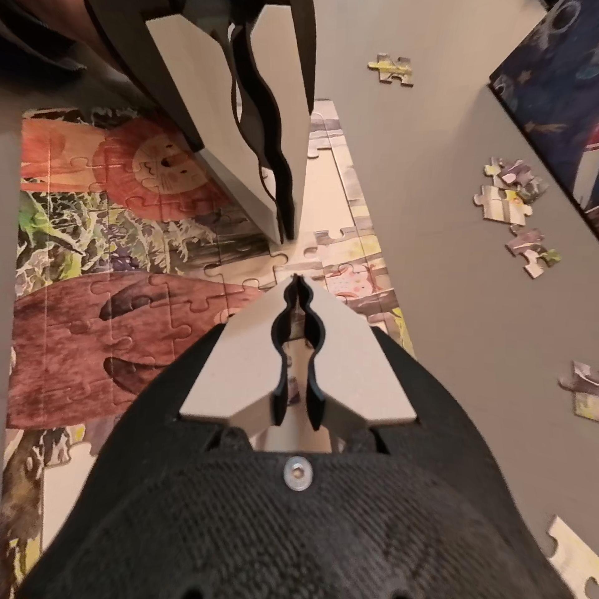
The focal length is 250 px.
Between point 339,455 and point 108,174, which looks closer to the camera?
point 339,455

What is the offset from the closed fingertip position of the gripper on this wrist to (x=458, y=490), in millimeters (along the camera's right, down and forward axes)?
(32, 53, -102)

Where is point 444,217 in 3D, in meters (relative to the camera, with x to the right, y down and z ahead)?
(0.109, -0.062, 0.189)

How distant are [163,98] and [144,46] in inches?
0.59

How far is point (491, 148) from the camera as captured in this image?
0.704 feet

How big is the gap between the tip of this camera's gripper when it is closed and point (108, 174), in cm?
14.2

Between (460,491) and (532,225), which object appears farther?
(532,225)

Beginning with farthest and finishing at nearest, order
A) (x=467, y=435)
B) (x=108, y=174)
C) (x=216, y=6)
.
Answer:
(x=108, y=174), (x=216, y=6), (x=467, y=435)

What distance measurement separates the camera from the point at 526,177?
206 mm

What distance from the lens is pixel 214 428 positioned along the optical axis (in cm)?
6.2

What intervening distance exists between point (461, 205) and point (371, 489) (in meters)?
0.214

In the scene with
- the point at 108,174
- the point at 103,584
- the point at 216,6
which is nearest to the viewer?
the point at 103,584

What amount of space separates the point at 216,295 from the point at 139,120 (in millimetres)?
141

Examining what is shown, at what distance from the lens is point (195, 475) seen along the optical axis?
0.049 meters

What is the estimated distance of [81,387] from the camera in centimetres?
12.9

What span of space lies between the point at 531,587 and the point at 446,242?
0.183m

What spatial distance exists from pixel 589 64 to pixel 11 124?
0.406 m

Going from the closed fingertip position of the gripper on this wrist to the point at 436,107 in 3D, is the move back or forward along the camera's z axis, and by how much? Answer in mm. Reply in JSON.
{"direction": "forward", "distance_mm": 68}

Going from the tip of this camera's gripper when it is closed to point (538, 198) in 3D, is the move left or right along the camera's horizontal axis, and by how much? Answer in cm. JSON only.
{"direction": "right", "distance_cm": 19.5}

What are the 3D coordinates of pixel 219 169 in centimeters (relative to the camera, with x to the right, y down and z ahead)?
(-3.8, -6.2, 11.9)

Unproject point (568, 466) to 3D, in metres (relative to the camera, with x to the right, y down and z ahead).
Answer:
(0.160, 0.099, 0.149)

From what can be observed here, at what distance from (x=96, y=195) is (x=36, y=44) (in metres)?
0.116

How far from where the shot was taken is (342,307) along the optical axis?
0.105 metres

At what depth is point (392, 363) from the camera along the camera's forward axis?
0.259 ft

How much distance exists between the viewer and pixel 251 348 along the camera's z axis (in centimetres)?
8.4

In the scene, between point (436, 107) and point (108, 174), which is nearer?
point (108, 174)

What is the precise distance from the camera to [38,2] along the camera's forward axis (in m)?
0.118
